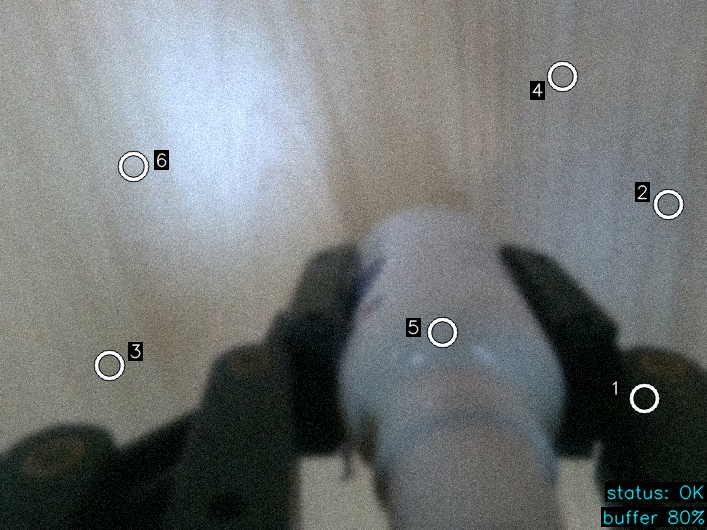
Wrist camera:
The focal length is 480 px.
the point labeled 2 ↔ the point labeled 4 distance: 4.3 centimetres
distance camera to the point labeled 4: 10.5 centimetres
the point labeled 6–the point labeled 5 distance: 8.9 centimetres
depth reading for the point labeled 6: 11.7 centimetres
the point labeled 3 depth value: 14.0 centimetres
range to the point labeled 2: 11.6 centimetres
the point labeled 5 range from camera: 6.4 centimetres
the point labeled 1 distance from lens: 6.1 centimetres
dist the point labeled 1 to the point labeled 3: 13.4 centimetres
